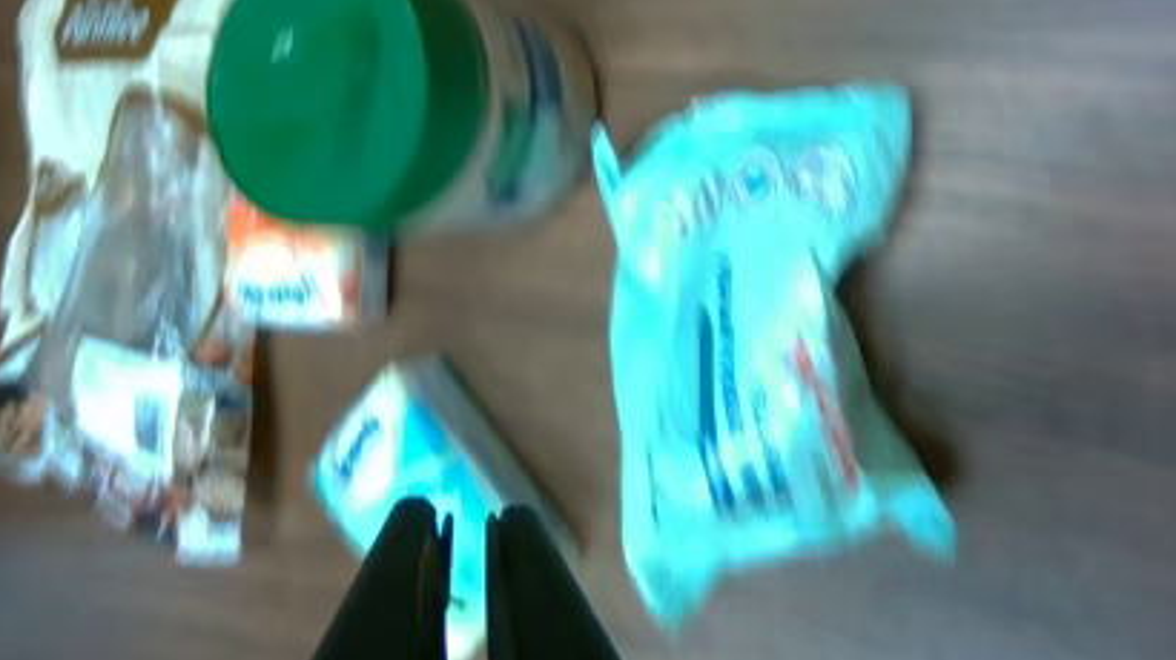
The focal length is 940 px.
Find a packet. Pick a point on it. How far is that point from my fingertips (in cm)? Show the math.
Where the fingertips would meet: pixel (488, 550), depth ~ 9.5 cm
Packet: pixel (770, 469), depth ~ 20.0 cm
Forward = object depth - fingertip depth = 20.0 - 9.5 = 10.5 cm
Right of the fingertips ~ 6.0 cm
Down from the fingertips ~ 2.1 cm
Distance = sqrt(forward**2 + right**2 + down**2) = sqrt(10.5**2 + 6.0**2 + 2.1**2) = 12.3 cm
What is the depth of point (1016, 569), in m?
0.206
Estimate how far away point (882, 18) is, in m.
0.220
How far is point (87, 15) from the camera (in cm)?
33.6
